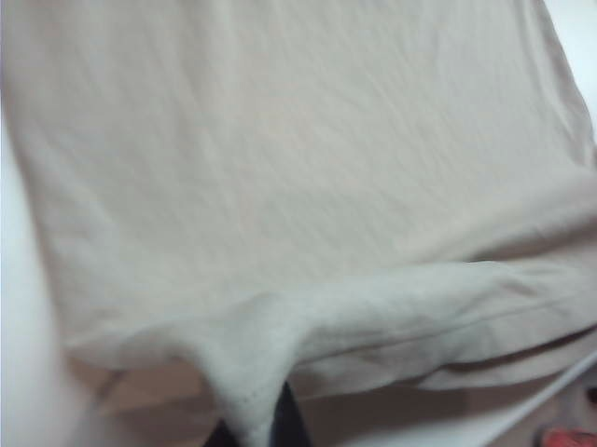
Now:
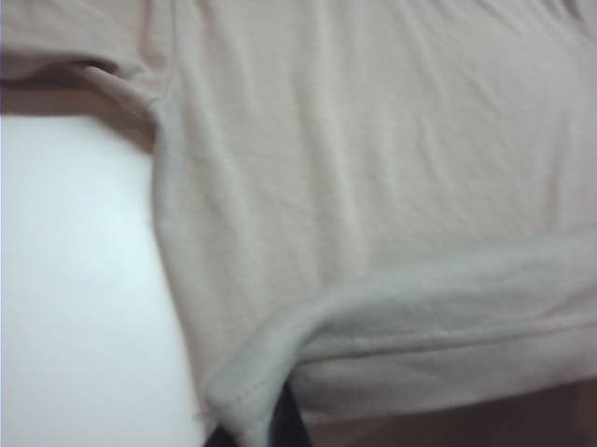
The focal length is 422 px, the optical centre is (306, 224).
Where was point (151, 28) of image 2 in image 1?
out of view
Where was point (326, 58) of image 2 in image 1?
out of view
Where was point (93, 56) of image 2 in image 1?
out of view
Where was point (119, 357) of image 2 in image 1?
out of view
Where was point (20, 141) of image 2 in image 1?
out of view
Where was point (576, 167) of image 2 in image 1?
[462, 26]
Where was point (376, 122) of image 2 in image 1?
out of view
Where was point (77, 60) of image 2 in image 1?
out of view
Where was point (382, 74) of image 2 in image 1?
out of view
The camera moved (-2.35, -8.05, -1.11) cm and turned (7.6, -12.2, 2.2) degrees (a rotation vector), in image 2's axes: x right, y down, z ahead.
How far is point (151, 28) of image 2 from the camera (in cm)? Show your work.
Match in image 1: out of view, so can't triangulate
Estimated depth ~ 28.2 cm
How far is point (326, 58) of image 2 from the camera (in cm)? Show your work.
Match in image 1: out of view, so can't triangulate
Estimated depth ~ 31.7 cm
